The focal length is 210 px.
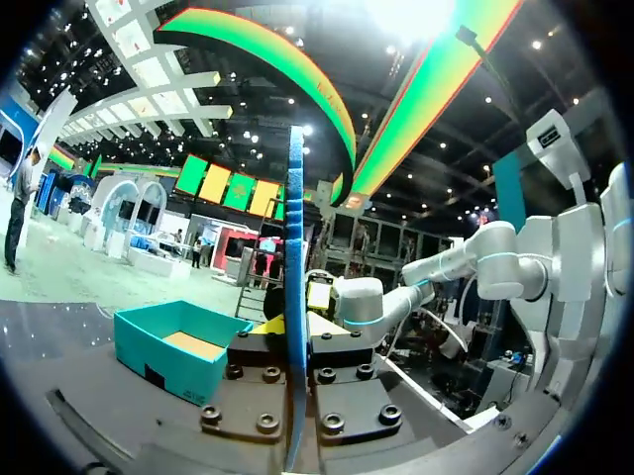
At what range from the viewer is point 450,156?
4.66 m

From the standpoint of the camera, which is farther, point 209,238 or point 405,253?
point 209,238

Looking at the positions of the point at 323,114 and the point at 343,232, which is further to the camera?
the point at 323,114

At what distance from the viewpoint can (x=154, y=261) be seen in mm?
4180

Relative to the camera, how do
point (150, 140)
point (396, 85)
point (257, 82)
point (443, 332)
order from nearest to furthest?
point (443, 332) → point (396, 85) → point (257, 82) → point (150, 140)

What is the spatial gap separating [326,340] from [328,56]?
4.74m

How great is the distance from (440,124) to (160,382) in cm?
588.4

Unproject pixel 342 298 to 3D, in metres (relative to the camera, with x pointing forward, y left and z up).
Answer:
(0.437, -0.069, -0.133)

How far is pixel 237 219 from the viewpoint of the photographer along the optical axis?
680.3 cm

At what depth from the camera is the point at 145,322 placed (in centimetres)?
43.4

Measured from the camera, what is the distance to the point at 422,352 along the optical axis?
243.2 cm

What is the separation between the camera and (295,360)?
7.2cm

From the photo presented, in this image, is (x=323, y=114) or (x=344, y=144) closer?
(x=323, y=114)

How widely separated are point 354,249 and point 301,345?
7.801 feet

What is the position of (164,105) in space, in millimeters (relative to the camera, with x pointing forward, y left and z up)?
(4122, 4267, 3867)

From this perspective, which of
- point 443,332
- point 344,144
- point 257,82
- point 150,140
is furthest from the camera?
point 150,140

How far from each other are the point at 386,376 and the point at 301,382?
2.737ft

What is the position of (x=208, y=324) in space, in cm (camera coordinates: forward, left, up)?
(66.4, 37.7, -32.3)

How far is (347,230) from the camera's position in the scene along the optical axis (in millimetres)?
2455

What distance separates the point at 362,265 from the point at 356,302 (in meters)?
2.00

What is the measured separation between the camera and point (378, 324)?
0.43m

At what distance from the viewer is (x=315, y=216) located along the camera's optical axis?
298.29 inches

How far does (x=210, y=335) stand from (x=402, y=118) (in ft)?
16.12
